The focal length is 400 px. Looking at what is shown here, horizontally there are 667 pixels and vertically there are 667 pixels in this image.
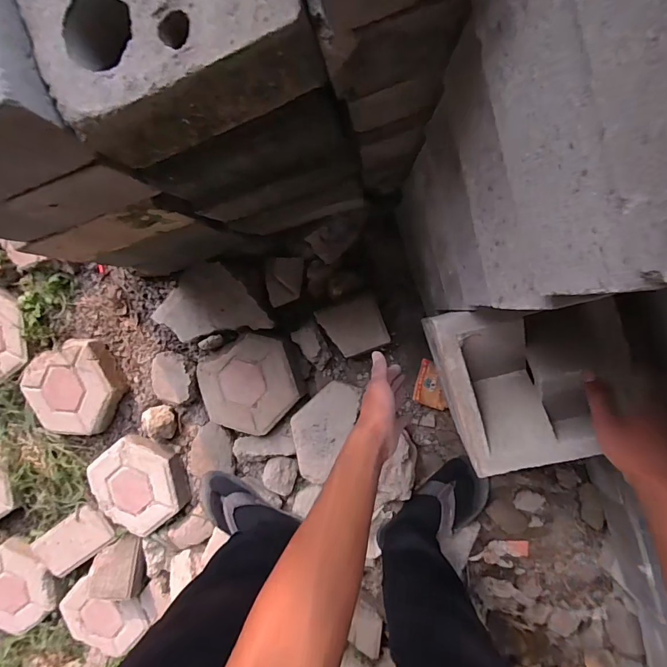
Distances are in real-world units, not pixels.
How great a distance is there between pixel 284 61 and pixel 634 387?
478mm

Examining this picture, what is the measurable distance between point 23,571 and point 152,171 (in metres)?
1.05

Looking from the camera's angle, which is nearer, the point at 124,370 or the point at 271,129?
the point at 271,129

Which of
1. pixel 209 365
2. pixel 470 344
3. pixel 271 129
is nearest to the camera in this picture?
pixel 271 129

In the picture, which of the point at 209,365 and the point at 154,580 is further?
the point at 154,580

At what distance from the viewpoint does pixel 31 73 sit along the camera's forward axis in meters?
0.29

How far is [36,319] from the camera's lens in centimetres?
85.0

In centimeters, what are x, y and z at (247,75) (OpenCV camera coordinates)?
(-6.5, -19.4, 29.9)

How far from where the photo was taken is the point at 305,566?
319mm

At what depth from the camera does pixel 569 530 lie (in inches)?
31.56

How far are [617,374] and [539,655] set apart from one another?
0.76 meters

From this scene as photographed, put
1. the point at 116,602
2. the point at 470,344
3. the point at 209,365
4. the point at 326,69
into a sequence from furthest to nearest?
the point at 116,602 > the point at 209,365 > the point at 470,344 > the point at 326,69

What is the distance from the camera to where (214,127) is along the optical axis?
35.5cm

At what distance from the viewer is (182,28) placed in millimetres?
275

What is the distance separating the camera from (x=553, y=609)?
33.23 inches

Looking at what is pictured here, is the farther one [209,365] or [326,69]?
[209,365]

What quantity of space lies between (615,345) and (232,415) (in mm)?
640

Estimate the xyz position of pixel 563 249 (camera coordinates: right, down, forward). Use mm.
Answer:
(120, -44, 207)

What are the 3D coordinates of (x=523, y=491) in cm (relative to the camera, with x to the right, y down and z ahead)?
(37.9, 31.5, 79.2)

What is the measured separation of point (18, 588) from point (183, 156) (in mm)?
1106

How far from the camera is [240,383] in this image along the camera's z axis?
0.78 metres

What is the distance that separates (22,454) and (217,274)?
2.068 feet

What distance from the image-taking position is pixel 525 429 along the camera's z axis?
490mm
